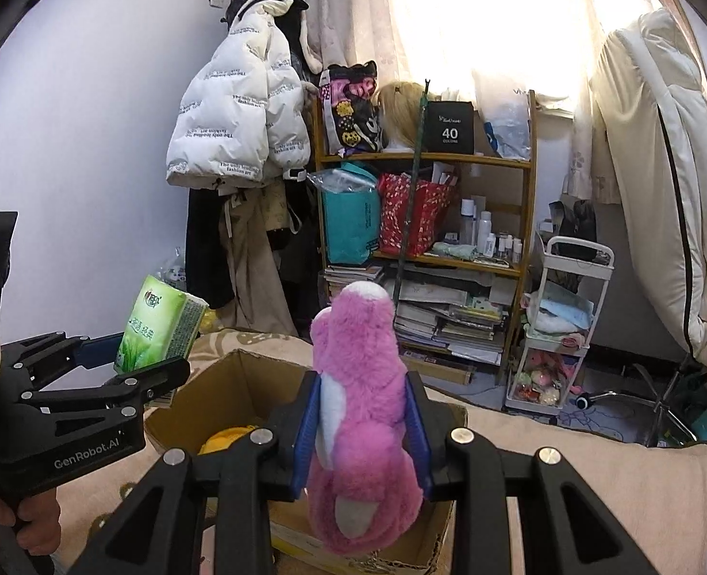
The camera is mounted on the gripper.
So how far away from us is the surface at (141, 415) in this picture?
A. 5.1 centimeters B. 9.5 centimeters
B

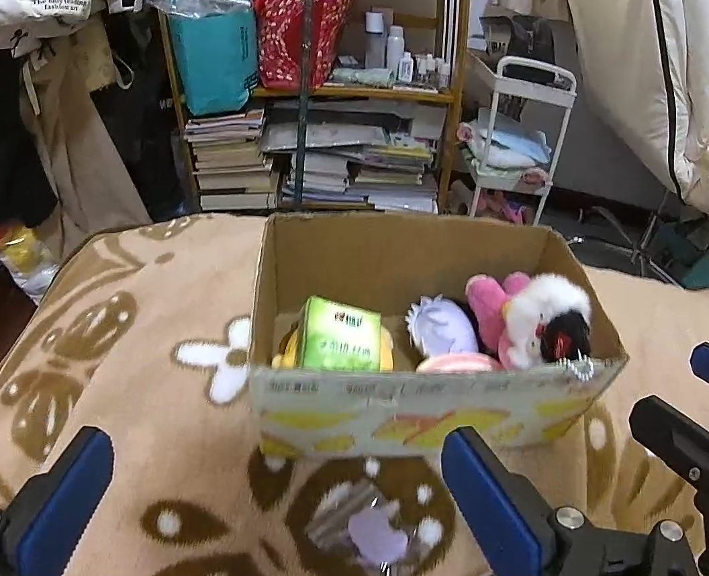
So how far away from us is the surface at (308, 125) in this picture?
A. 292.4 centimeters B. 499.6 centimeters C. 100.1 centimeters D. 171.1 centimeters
C

